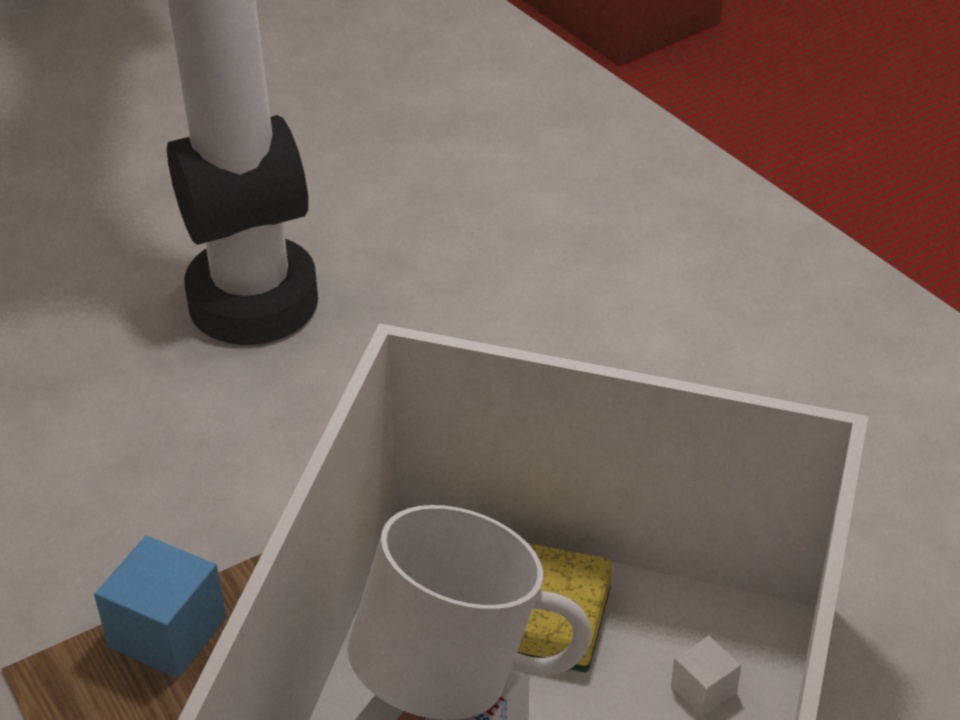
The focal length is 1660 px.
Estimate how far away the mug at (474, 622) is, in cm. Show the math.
Physical size ≈ 12.7 cm
Endpoints: (365, 589), (583, 655)
Size in pixels = √((583 - 365)² + (655 - 589)²) = 228 px
Distance = focal length · physical size / size in pixels = 1660 · 12.7 / 228 = 92.5 cm
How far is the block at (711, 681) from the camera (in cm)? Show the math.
Physical size ≈ 4.0 cm
Endpoints: (683, 653), (728, 698)
Size in pixels = √((728 - 683)² + (698 - 653)²) = 64 px
Distance = focal length · physical size / size in pixels = 1660 · 4.0 / 64 = 103.8 cm
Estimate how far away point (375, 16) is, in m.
1.623
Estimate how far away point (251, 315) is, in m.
1.250
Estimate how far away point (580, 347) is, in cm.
126.8
